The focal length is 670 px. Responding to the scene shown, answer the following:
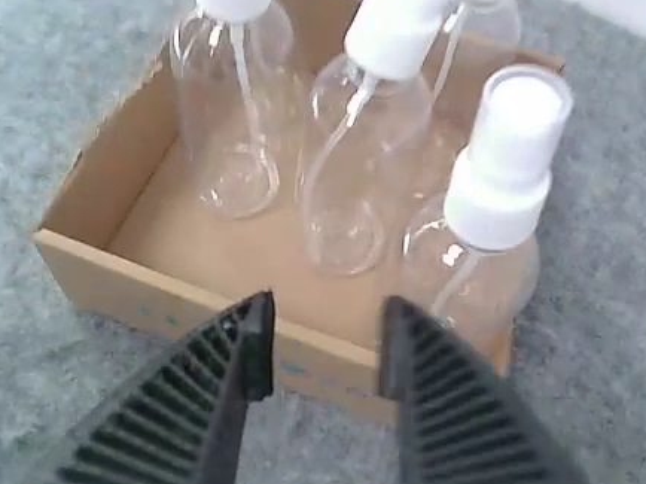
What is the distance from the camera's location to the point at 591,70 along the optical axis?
35.8cm

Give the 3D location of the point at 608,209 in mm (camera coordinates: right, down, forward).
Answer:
(134, -15, 313)

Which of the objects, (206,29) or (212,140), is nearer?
(206,29)

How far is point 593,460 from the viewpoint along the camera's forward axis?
0.836ft

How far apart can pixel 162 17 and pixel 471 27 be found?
0.591 ft

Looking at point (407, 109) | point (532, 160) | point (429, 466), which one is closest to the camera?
point (429, 466)

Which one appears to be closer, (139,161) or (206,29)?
(206,29)

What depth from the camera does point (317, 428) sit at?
250 mm

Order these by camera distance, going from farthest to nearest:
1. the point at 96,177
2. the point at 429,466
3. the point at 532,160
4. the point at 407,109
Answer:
the point at 96,177 → the point at 407,109 → the point at 532,160 → the point at 429,466

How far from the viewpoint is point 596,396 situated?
267mm

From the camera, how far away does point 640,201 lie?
31.7cm

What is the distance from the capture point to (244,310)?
11.9cm

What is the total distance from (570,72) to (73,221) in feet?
0.866

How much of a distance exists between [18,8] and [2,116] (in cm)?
7.1

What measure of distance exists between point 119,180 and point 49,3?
0.138 m

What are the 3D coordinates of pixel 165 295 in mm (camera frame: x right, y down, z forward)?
(-50, 17, 216)

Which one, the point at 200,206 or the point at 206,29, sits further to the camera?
the point at 200,206

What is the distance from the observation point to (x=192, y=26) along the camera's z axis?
0.217 metres

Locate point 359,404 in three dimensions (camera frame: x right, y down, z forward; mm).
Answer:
(13, 57, 242)

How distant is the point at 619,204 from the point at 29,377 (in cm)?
26.4

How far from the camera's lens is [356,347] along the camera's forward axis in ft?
0.681

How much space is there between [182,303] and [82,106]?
0.469 ft

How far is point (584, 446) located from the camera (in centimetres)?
25.7
